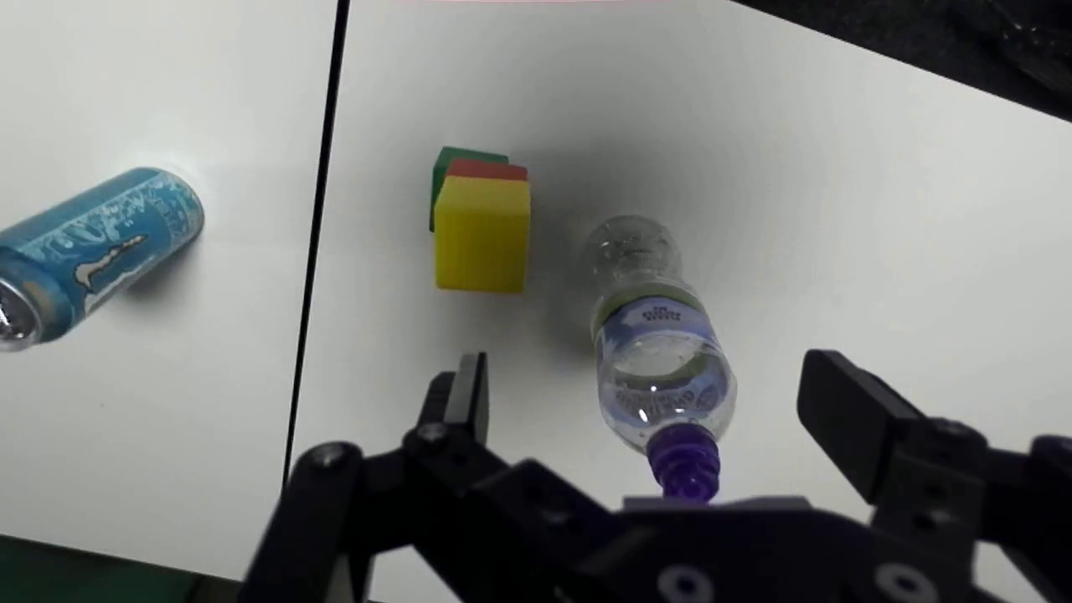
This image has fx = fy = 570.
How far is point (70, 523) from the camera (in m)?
0.662
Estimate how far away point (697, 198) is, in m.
0.444
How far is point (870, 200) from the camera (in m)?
0.443
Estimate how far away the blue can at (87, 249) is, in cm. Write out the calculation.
True span ≈ 6.8 cm
Endpoints: (65, 201), (110, 297)
Span in the image = sqrt((110 - 65)^2 + (297 - 201)^2) = 106 px
Distance from the camera = focal length * true span / span in the image = 570 * 6.8 / 106 = 36.6 cm
